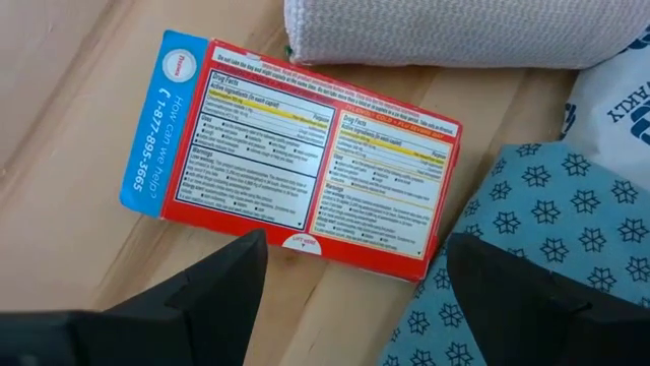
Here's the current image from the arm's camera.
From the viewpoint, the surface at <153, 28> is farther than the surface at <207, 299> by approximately 8.4 cm.
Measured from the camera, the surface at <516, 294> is 7.2 cm away.
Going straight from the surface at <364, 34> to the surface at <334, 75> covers 2.7 cm.
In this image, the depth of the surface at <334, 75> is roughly 16.5 cm.
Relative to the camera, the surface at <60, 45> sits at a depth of 14.1 cm.
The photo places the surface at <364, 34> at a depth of 14.3 cm.
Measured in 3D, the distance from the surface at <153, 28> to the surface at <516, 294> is 17.2 cm.
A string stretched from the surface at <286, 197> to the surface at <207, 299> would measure 7.5 cm.
